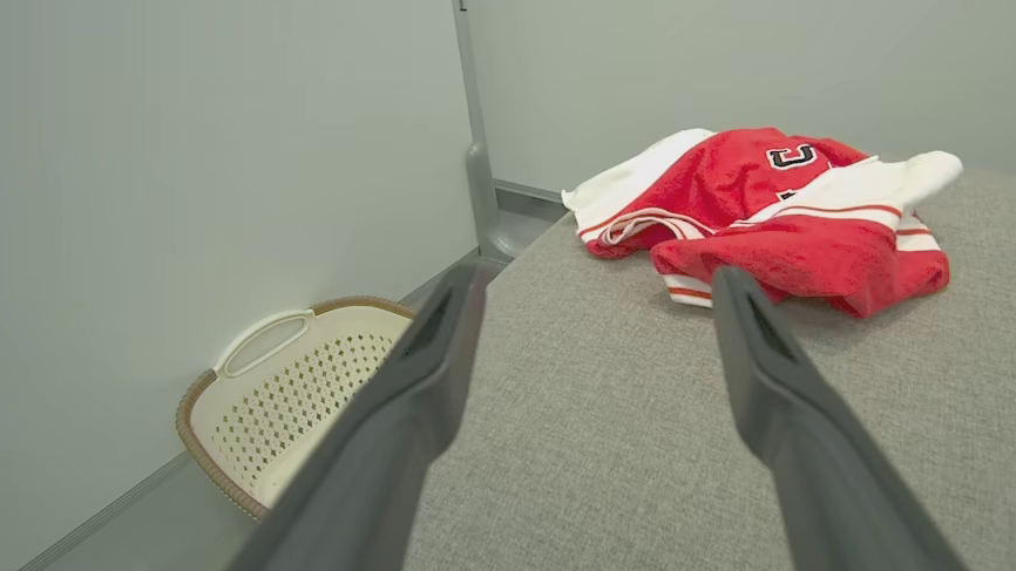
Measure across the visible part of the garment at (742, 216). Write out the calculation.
Real size ~ 22.7 cm
Endpoints: (567, 205), (928, 229)
Size in the image = sqrt((928 - 567)**2 + (229 - 205)**2) = 362 px
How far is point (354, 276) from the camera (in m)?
0.704
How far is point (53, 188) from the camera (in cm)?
43.2
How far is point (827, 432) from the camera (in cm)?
7.1
